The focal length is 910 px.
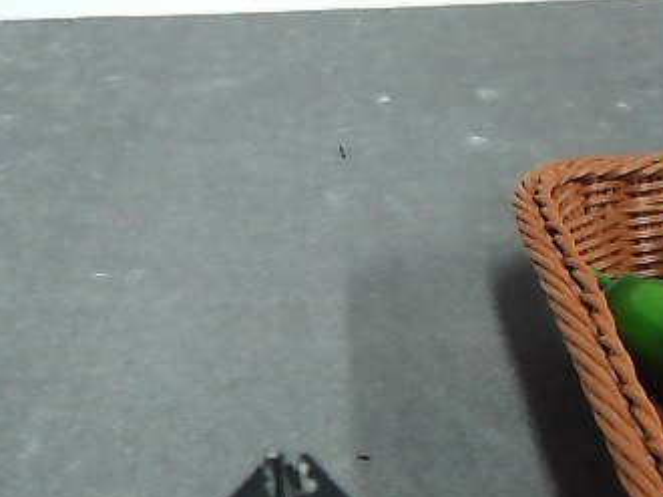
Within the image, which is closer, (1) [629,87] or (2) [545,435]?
(2) [545,435]

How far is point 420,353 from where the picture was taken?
35.0cm

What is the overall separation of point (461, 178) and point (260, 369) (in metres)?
0.184

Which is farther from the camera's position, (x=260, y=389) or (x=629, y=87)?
(x=629, y=87)

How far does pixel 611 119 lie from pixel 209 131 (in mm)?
231

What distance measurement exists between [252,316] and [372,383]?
6.5 cm

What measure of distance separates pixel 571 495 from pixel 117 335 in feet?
0.600

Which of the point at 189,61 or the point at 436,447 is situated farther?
the point at 189,61

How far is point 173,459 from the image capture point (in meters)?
0.301

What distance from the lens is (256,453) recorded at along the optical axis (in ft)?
0.994

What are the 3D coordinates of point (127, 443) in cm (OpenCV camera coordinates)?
(-7.0, 6.7, 30.8)

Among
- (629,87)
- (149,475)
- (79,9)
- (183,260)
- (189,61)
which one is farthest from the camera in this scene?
(79,9)

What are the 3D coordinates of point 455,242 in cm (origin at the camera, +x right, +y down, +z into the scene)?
(5.7, -0.3, 42.2)

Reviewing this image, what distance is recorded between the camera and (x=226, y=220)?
44.2 centimetres

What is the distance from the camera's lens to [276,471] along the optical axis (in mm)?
123

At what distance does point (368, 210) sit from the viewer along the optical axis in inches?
17.65

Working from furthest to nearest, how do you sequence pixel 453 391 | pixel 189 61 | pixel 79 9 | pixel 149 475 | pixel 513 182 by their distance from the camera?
pixel 79 9 → pixel 189 61 → pixel 513 182 → pixel 453 391 → pixel 149 475

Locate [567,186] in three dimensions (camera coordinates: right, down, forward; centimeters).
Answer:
(8.6, -2.2, 33.9)

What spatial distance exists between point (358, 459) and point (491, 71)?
37.5 cm

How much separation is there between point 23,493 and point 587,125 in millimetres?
374

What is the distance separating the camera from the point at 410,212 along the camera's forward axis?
448 millimetres

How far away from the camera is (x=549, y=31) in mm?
681

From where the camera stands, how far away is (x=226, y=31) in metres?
0.704
